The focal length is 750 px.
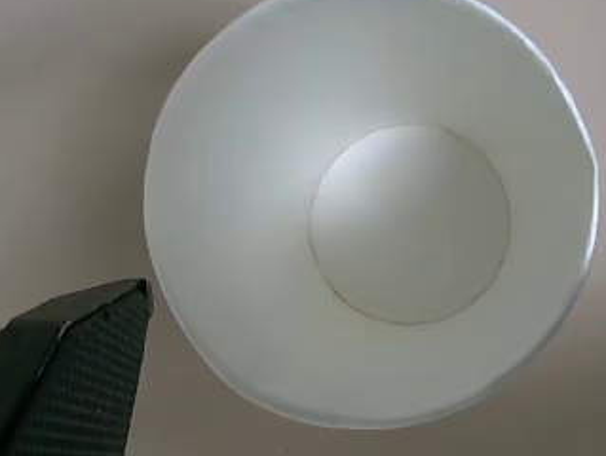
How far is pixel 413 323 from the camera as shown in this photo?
0.182 meters

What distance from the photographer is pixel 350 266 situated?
188mm

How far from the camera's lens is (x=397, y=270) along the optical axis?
0.608 feet

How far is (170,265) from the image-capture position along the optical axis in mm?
142

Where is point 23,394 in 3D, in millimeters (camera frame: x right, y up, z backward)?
(-25, -15, -66)

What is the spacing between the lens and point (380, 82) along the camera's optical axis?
16.4 centimetres

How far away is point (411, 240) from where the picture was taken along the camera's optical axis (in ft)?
0.606

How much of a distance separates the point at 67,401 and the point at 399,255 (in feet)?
0.399

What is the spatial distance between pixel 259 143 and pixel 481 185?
55 mm

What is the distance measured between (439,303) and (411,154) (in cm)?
3.7

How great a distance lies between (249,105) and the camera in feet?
0.505

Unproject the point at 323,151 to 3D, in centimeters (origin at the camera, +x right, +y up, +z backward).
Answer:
(0.5, 1.9, -18.2)

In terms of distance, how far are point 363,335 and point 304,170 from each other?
0.138 ft

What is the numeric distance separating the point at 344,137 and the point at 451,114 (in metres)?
0.026

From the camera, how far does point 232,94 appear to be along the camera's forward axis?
0.148 meters

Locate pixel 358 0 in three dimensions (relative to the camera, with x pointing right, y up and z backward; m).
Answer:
(0.010, 0.041, -0.134)

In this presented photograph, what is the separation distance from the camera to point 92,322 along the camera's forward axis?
0.267 ft
